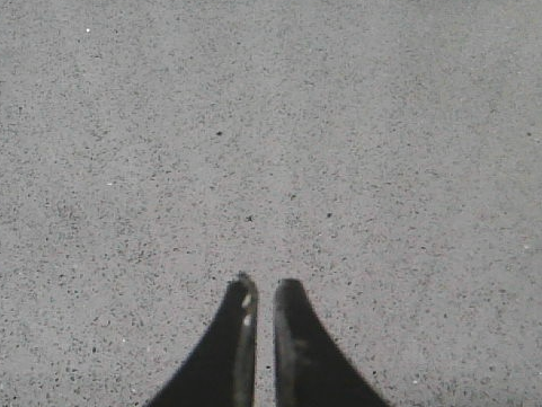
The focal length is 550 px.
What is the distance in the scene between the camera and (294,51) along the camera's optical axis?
53.2 cm

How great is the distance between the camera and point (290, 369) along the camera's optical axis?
0.081 m

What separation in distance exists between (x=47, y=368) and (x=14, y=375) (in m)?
0.021

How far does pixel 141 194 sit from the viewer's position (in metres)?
0.438

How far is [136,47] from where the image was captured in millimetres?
547

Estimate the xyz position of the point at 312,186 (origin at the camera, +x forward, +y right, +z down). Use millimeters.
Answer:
(435, 33, -13)

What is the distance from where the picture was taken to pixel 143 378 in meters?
0.354

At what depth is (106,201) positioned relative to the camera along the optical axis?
43.5cm

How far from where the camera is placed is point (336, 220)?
0.416m

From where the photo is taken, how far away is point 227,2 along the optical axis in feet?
1.914

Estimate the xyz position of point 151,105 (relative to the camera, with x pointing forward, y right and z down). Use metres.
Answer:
(0.497, -0.109, -0.089)

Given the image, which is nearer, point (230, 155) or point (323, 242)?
point (323, 242)

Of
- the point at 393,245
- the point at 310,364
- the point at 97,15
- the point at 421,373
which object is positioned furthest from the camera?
the point at 97,15

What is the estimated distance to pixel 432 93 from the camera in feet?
1.606

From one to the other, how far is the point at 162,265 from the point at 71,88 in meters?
0.221

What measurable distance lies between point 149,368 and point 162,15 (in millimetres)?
377

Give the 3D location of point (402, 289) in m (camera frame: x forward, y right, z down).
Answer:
(0.382, 0.089, 0.058)

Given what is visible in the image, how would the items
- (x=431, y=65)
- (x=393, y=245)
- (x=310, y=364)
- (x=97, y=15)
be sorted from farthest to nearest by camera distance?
(x=97, y=15)
(x=431, y=65)
(x=393, y=245)
(x=310, y=364)

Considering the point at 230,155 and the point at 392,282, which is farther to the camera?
the point at 230,155

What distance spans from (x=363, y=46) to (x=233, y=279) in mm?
274

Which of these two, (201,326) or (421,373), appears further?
(201,326)

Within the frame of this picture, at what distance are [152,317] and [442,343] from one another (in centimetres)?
18.9

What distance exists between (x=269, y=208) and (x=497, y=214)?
16.8 centimetres
